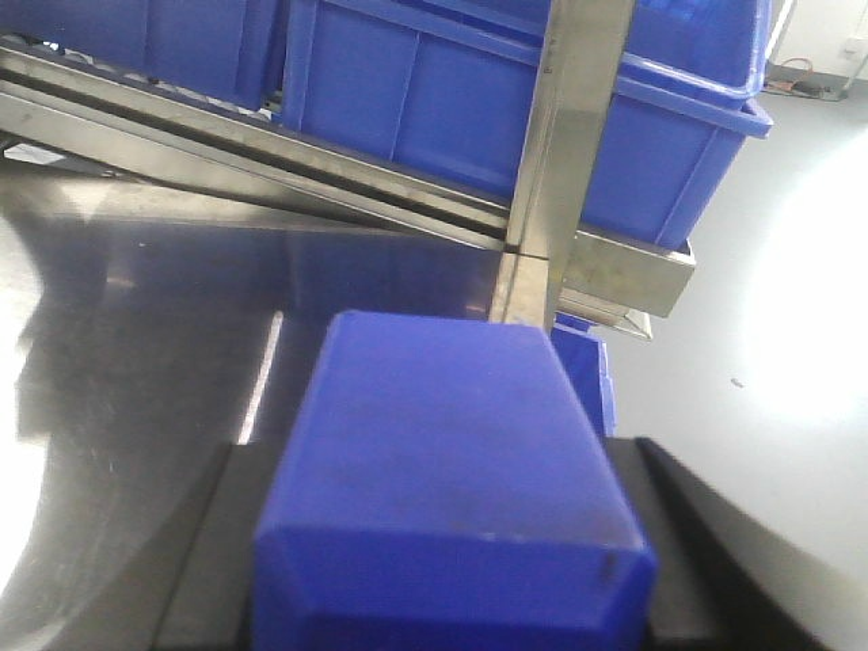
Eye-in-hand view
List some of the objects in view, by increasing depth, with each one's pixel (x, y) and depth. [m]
- blue plastic bin: [438, 483], 0.077 m
- blue plastic bin: [410, 83], 0.659 m
- blue plastic bin: [232, 50], 0.725 m
- blue plastic bin: [583, 357], 1.324 m

